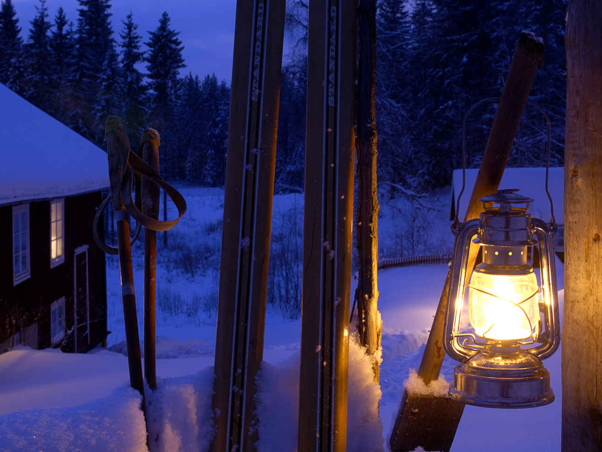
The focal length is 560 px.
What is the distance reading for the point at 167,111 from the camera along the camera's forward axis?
22.5 metres

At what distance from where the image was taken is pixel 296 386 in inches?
77.5

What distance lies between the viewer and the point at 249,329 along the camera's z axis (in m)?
1.92

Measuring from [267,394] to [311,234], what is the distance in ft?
1.86

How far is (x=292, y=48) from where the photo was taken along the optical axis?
34.7 ft

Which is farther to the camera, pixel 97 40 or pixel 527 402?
pixel 97 40

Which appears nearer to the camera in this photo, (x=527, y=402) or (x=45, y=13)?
(x=527, y=402)

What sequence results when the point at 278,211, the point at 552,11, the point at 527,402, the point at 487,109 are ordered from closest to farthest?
the point at 527,402 < the point at 552,11 < the point at 487,109 < the point at 278,211

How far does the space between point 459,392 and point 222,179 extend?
101 feet

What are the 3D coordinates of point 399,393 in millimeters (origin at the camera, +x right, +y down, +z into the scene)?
(980, 1666, 5589)

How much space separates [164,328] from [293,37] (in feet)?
20.2

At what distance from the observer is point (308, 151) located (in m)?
1.91

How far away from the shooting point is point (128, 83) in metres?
20.1

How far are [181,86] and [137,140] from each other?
8883 millimetres

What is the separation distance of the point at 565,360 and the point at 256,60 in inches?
54.9

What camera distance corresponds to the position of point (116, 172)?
173 centimetres

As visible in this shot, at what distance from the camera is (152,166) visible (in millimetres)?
1887

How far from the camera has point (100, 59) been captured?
21.1 meters

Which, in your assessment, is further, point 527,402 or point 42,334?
point 42,334

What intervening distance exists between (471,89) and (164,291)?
972 centimetres

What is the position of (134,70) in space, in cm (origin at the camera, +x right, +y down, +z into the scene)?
(-599, -560, 2048)

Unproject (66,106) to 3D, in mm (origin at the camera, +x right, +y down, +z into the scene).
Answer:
(-8382, -4277, 20489)

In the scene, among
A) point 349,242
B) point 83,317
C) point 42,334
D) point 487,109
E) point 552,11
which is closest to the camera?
point 349,242
